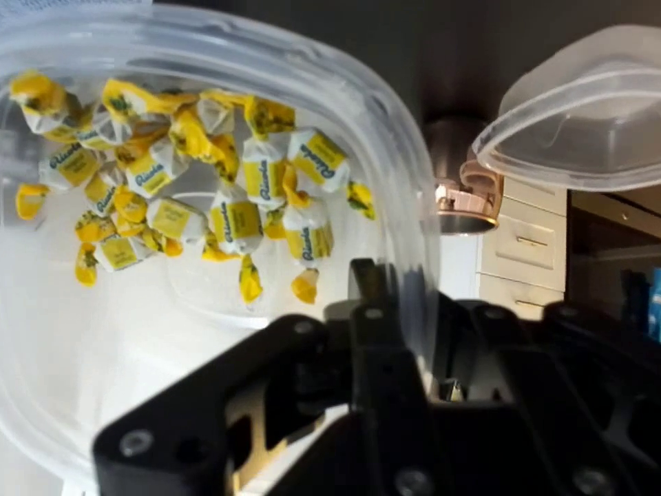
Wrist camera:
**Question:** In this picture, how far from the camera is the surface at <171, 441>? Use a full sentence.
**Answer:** The distance between the camera and the surface at <171, 441> comes out to 8.3 cm.

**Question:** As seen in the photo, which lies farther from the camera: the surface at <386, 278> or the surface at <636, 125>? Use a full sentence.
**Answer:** Between the surface at <386, 278> and the surface at <636, 125>, the greater distance from the camera belongs to the surface at <636, 125>.

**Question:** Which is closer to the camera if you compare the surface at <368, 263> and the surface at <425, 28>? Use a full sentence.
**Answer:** Depth-wise, of the surface at <368, 263> and the surface at <425, 28>, the nearer is the surface at <368, 263>.

